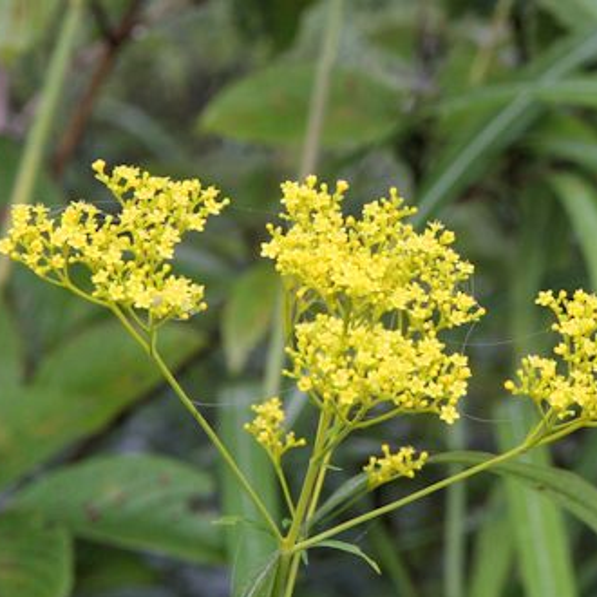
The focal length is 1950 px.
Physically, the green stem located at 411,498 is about 0.052 meters in length.
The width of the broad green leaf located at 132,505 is 0.036 meters.
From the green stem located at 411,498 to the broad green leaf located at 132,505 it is 0.386 meters.
